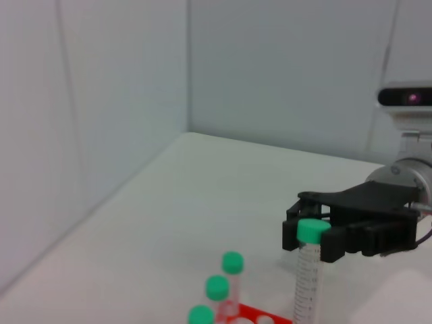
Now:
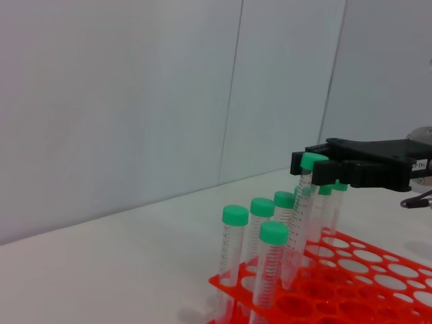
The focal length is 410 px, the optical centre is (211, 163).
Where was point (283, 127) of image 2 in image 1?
[148, 113]
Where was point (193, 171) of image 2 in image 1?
[50, 222]
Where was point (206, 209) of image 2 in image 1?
[78, 274]
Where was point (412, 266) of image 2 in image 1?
out of view
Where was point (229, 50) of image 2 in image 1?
[56, 60]
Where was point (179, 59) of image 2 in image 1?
out of view
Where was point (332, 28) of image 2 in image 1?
out of view
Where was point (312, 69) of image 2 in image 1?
[168, 35]
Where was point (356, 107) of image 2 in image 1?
[222, 66]
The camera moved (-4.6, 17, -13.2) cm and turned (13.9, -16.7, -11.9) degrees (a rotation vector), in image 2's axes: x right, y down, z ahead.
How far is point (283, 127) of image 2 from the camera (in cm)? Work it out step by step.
Match in image 1: (148, 113)
Lens distortion: small
Corrected for the turn = (148, 113) rotated by (-13.9, 16.7, 11.9) degrees = (269, 214)
Shift in y = 214 - 127 = 87 px
Pixels from centre = 214 - 163 = 51 px
Depth = (focal length * move down - pixels from centre * move ahead) / shift = (410 * 17 - 51 * (-13.2)) / 87 = (6970 - (-673.2)) / 87 = 7643.2 / 87 = 87.9 cm
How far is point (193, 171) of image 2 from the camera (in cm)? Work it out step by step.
Match in image 1: (50, 222)
Lens distortion: small
Corrected for the turn = (50, 222) rotated by (-13.9, 16.7, 11.9) degrees = (153, 298)
Shift in y = 298 - 171 = 127 px
Pixels from centre = 298 - 163 = 135 px
Depth = (focal length * move down - pixels from centre * move ahead) / shift = (410 * 17 - 135 * (-13.2)) / 127 = (6970 - (-1782)) / 127 = 8752 / 127 = 68.9 cm
